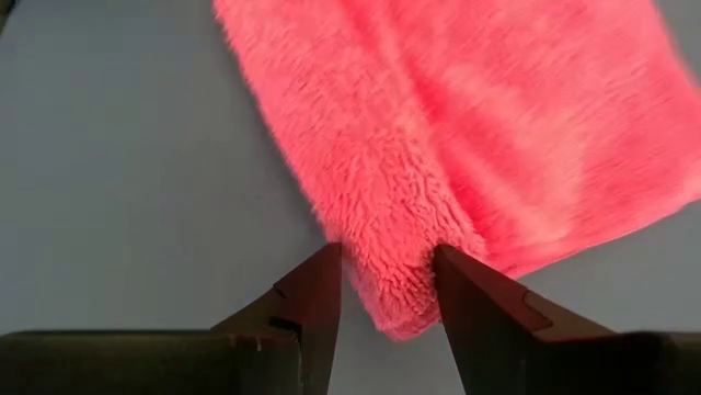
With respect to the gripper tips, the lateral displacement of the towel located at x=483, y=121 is 0.04 metres right.
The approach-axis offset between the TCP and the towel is 0.03 metres.
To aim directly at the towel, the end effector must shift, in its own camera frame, up.
